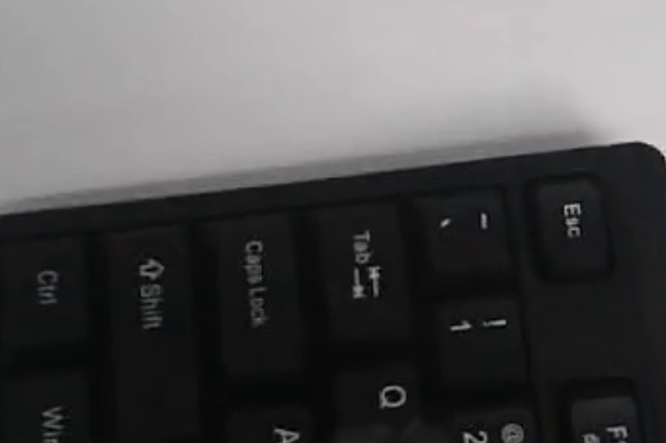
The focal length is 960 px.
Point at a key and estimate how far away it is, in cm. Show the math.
Location: (147, 262)
Opposite edges: (112, 340), (194, 336)
Span in the image = sqrt((194 - 112)^2 + (340 - 336)^2) = 82 px
True span ≈ 1.5 cm
Depth = focal length * true span / span in the image = 960 * 1.5 / 82 = 17.6 cm
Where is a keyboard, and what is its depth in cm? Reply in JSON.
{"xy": [143, 369], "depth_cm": 16.9}
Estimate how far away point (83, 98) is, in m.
0.200
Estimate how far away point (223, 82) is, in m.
0.201
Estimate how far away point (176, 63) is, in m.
0.202
